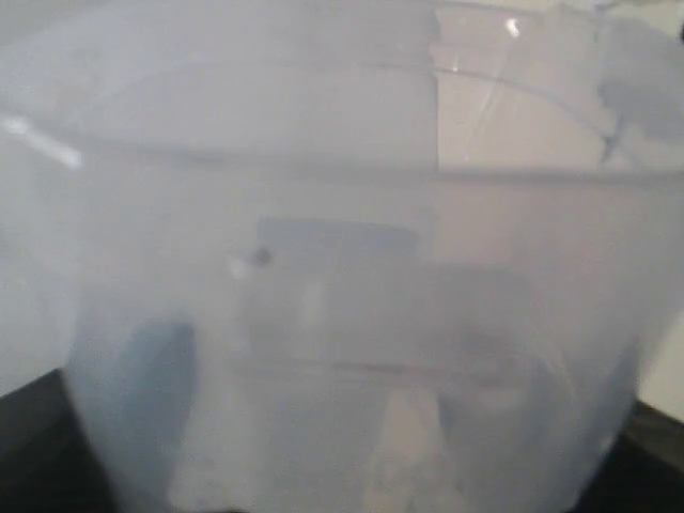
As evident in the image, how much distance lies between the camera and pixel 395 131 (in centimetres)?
43.6

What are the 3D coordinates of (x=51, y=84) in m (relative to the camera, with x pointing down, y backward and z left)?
(-0.107, -0.384, 0.208)

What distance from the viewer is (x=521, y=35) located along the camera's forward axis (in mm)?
342

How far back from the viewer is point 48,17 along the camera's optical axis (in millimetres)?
401

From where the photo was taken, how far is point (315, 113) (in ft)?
1.41

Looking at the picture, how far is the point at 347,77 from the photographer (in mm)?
443

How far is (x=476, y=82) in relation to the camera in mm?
386

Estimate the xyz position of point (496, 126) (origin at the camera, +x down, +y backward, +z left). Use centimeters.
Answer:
(-7.2, -35.8, -10.6)

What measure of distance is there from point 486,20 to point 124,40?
271mm

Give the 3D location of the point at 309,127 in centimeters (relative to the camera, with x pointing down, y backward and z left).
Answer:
(-8.5, -42.4, 2.5)

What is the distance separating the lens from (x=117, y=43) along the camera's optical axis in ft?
1.33

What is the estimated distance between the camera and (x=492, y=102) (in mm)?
366

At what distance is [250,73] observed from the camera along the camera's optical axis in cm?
42.4

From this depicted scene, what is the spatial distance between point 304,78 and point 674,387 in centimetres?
33.8

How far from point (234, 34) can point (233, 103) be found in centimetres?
6.0
